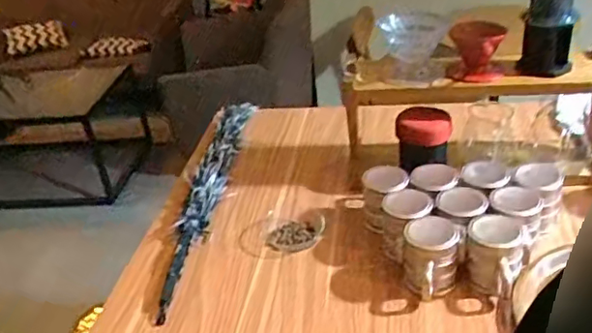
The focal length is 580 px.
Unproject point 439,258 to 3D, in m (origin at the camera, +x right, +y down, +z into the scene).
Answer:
(0.191, 0.123, 0.766)

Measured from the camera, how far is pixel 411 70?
3.099 ft

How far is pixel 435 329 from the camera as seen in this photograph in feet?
2.45

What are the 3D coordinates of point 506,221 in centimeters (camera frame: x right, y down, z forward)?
(28.9, 7.5, 79.4)

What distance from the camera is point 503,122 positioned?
3.194 feet

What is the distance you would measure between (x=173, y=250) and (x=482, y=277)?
18.61 inches

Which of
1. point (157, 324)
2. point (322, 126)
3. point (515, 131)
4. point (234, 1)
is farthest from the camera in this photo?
point (234, 1)

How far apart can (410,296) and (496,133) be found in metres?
0.36

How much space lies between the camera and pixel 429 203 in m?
0.82

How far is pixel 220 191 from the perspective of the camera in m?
1.02

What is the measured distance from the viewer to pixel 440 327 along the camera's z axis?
747 mm

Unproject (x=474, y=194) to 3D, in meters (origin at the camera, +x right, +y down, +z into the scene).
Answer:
(0.258, 0.040, 0.835)

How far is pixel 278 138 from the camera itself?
126.2 centimetres

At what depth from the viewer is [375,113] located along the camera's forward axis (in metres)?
1.26

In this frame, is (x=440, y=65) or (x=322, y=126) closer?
(x=440, y=65)

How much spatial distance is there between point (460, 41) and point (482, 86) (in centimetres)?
9.7

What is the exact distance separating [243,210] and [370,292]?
0.28 meters

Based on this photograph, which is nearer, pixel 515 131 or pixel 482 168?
pixel 482 168

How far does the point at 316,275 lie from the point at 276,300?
2.89 inches

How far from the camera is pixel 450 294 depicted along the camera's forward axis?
30.86 inches

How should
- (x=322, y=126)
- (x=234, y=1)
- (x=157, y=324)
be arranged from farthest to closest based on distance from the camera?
(x=234, y=1) > (x=322, y=126) > (x=157, y=324)

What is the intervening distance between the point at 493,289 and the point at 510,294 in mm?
26

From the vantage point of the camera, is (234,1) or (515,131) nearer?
(515,131)
